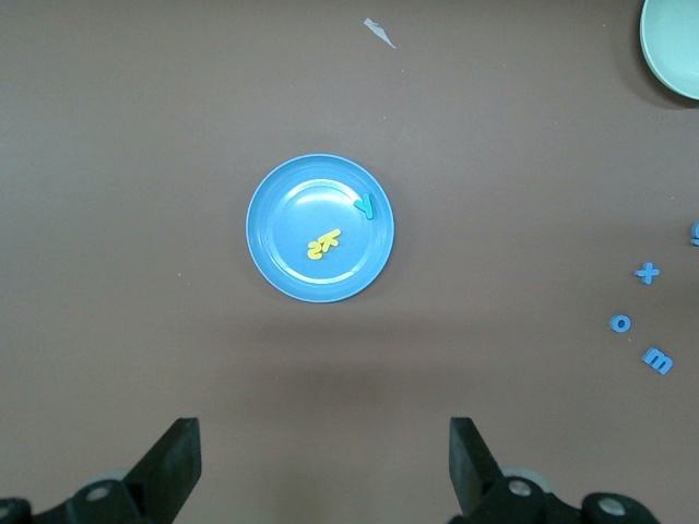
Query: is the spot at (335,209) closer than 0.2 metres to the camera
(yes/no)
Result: No.
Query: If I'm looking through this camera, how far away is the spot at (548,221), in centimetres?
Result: 58.1 centimetres from the camera.
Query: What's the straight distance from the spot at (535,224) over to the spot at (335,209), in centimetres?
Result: My estimate is 27.6 centimetres.
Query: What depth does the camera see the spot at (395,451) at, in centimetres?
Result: 62.0 centimetres, roughly.
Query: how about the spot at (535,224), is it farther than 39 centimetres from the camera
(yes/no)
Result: Yes.
